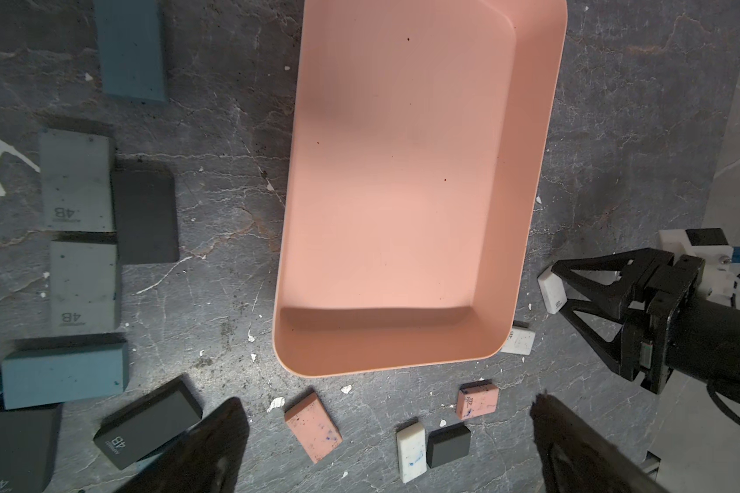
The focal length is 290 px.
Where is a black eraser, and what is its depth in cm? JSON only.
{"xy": [162, 414], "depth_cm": 16.9}
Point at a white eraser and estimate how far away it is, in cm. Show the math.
Pixel: (410, 435)
Endpoints: (410, 425), (414, 477)
Size in the image = √((414 − 410)² + (477 − 425)²) = 52 px
Physical size ≈ 4.7 cm
Distance = focal length × physical size / size in the image = 290 × 4.7 / 52 = 26.2 cm
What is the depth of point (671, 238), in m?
0.24
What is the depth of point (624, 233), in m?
0.37
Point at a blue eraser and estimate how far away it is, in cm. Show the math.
Pixel: (61, 374)
Endpoints: (62, 347), (68, 400)
Size in the image = √((68 − 62)² + (400 − 347)²) = 53 px
Physical size ≈ 2.6 cm
Distance = focal length × physical size / size in the image = 290 × 2.6 / 53 = 14.2 cm
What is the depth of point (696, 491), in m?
0.49
